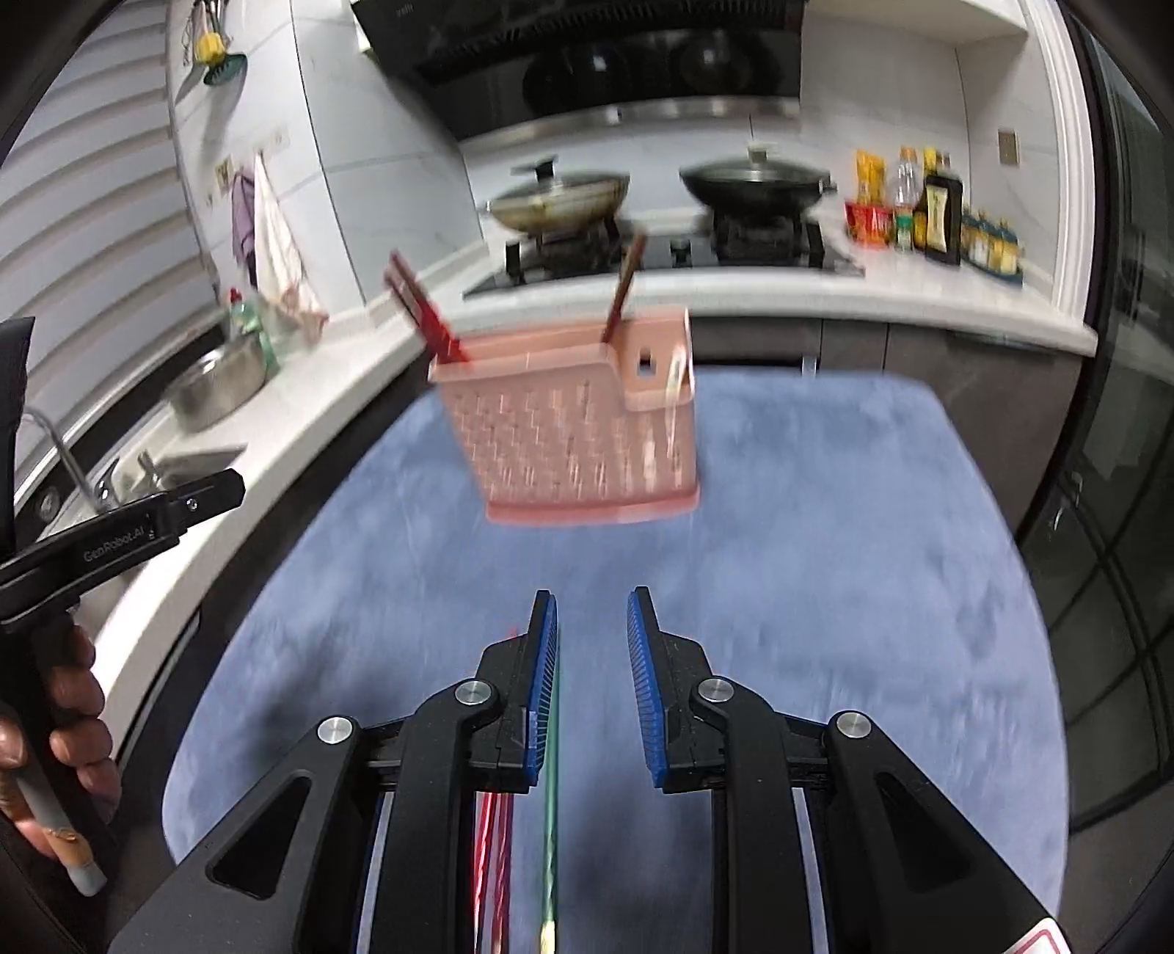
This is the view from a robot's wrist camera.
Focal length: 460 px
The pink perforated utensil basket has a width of 18 cm.
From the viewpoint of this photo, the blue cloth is 29 cm away.
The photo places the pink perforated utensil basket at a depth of 32 cm.
